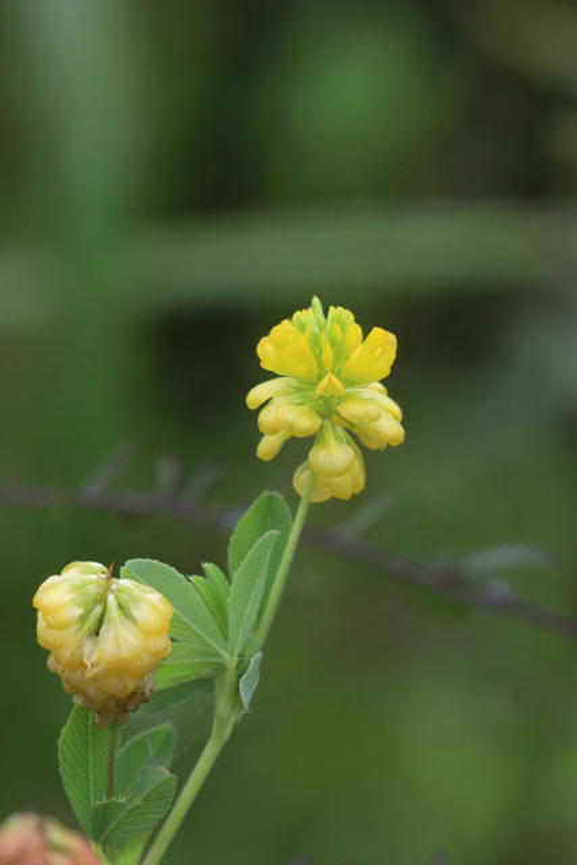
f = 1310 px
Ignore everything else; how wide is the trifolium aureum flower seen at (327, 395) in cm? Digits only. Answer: 1.1
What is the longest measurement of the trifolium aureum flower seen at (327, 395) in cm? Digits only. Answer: 1.6
